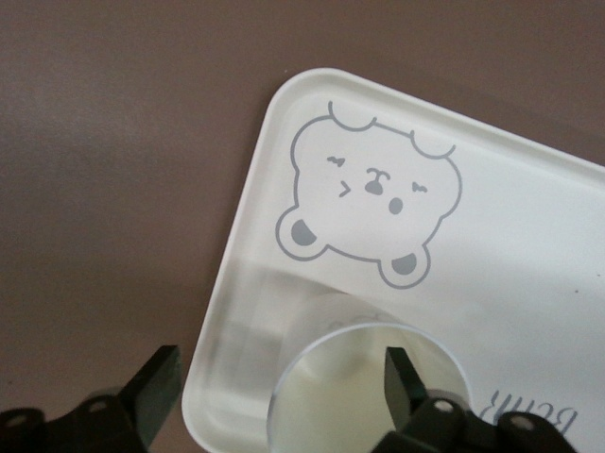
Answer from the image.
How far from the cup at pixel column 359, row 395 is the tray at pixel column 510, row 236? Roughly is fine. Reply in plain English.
roughly 13 centimetres
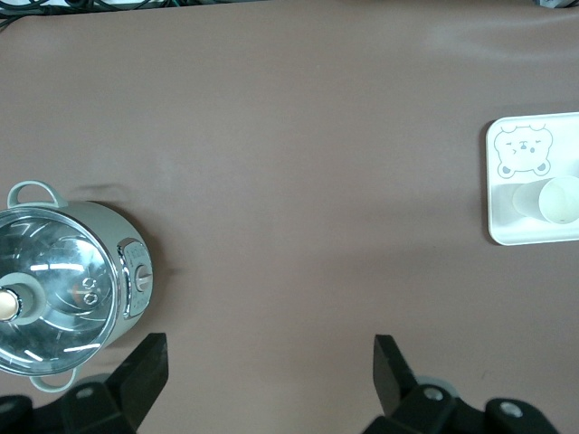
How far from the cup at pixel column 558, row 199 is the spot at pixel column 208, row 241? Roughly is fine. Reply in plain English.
roughly 57 centimetres
